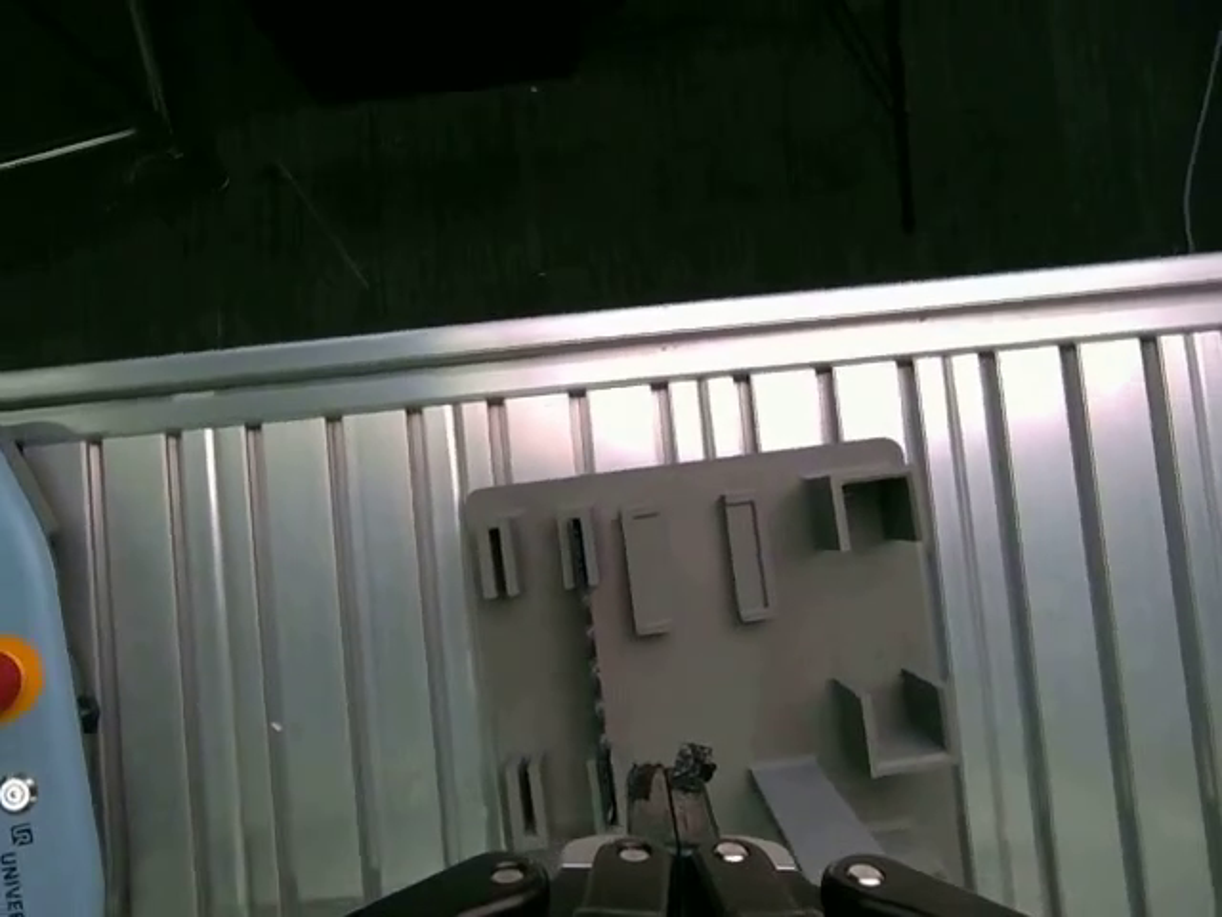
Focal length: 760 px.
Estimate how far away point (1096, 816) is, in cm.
35.2
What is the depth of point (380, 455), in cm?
36.4
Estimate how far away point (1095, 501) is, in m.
0.36
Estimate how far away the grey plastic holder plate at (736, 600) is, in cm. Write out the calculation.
Physical size ≈ 21.2 cm
Edge pixels: (486, 713), (936, 655)
Size in pixels = √((936 − 486)² + (713 − 655)²) = 454 px
Distance = focal length × physical size ÷ size in pixels = 760 × 21.2 ÷ 454 = 35.5 cm
